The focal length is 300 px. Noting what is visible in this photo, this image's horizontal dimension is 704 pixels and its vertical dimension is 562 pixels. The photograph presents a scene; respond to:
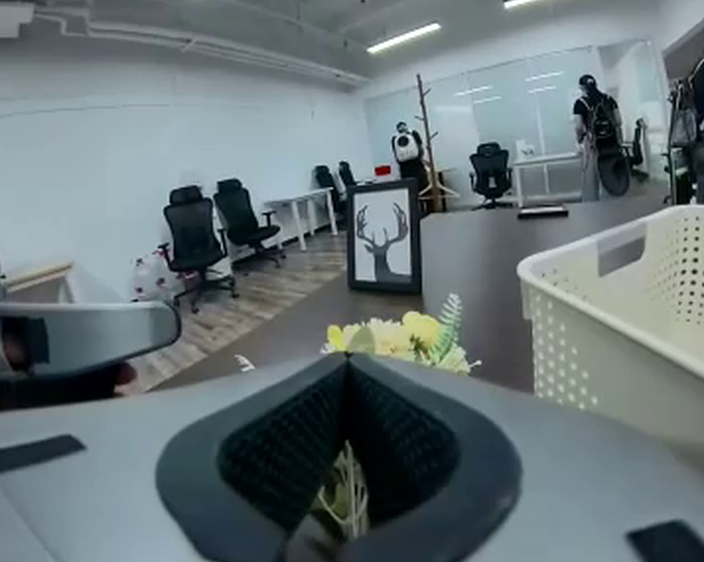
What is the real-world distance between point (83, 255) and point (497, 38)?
6.29 meters

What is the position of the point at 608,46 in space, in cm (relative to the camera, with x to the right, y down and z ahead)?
(373.8, -309.1, 258.3)

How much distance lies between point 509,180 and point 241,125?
3.79 meters

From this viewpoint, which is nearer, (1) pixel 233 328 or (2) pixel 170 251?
(1) pixel 233 328

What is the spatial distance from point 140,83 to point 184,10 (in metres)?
1.07

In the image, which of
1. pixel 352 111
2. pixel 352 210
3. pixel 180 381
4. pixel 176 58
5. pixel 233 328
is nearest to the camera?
pixel 180 381

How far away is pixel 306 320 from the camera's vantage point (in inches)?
20.20

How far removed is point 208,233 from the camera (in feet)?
9.79

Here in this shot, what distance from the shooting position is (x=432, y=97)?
4.42 meters

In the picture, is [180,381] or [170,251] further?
[170,251]

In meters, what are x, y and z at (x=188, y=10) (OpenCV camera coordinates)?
(-2.052, -3.148, 2.396)

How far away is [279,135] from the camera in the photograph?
410.2 cm

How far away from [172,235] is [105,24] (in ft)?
7.51

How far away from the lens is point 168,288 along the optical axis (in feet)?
9.95

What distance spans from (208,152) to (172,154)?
471mm

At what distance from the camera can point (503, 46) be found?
3.44m

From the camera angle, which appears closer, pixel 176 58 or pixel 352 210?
pixel 352 210

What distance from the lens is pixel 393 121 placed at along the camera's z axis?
4.98 m

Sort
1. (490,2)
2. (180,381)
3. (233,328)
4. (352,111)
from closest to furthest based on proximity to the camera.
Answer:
(180,381) < (233,328) < (490,2) < (352,111)

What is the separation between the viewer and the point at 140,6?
6.504 ft

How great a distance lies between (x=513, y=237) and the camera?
68.9 cm

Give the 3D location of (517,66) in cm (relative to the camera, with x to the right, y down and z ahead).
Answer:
(261.2, -317.9, 345.2)

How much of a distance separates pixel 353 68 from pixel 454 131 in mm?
2344
